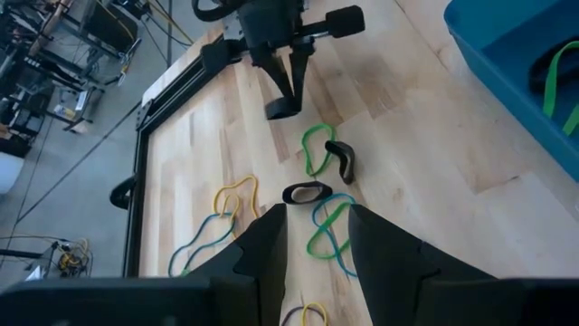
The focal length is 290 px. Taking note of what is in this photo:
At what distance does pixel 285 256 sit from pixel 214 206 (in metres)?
0.360

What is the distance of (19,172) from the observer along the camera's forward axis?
5061mm

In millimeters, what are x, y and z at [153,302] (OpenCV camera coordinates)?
(-17, 16, 35)

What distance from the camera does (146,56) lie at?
3.625 metres

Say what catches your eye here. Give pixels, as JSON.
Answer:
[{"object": "black band", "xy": [308, 192]}]

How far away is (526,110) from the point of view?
20.4cm

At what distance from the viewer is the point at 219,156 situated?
0.477 metres

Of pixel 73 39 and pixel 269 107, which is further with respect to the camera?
pixel 73 39

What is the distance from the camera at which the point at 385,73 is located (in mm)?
341

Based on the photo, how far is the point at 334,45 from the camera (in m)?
0.411

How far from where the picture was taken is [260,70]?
498mm

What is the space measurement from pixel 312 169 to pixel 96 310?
1.055 feet

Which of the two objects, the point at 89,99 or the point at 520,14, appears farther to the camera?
the point at 89,99

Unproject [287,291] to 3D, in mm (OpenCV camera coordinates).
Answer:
(-5, 134, 312)

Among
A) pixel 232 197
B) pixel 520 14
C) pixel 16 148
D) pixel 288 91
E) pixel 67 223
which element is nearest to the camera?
pixel 520 14

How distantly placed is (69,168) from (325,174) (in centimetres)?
452.6

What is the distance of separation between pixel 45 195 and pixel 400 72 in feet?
16.480

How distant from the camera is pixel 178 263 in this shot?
436mm
